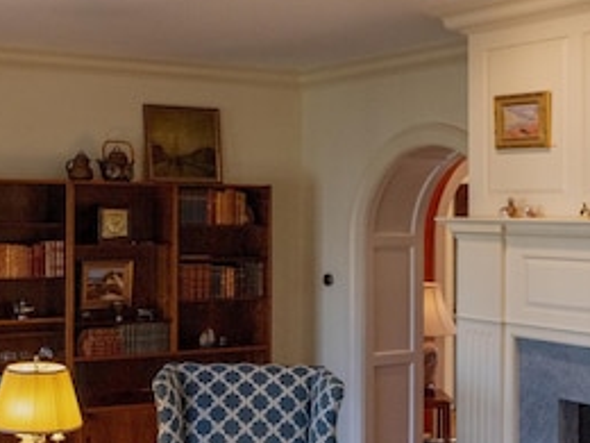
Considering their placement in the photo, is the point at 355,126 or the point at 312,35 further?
the point at 355,126

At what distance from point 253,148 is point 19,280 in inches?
69.3

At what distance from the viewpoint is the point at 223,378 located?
4.65 m

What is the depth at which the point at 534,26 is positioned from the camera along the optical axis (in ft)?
15.8

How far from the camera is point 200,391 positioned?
182 inches

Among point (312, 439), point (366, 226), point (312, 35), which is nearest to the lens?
point (312, 439)

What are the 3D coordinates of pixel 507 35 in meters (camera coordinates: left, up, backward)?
(-0.92, 0.81, -4.95)

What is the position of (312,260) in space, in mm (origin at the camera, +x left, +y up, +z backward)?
(-108, -254, -7166)

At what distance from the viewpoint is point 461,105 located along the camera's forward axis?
19.7ft

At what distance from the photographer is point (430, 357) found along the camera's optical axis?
26.3 ft

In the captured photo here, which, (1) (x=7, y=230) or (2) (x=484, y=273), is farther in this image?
(1) (x=7, y=230)

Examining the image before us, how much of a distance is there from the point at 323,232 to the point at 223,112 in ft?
3.26

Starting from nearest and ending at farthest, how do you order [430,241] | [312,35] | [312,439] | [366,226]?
[312,439] < [312,35] < [366,226] < [430,241]

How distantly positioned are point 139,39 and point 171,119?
36.0 inches

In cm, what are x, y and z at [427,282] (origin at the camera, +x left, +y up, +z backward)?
(-99, -47, -832)

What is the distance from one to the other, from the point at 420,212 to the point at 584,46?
8.14 ft

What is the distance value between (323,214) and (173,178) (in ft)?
3.39

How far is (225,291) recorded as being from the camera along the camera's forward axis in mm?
6697

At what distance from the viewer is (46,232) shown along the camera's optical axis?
6.26m

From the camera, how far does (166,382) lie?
15.0 ft

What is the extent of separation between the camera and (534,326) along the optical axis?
4.67 meters

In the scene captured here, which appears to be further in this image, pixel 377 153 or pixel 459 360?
pixel 377 153

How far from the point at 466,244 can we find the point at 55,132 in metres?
2.62
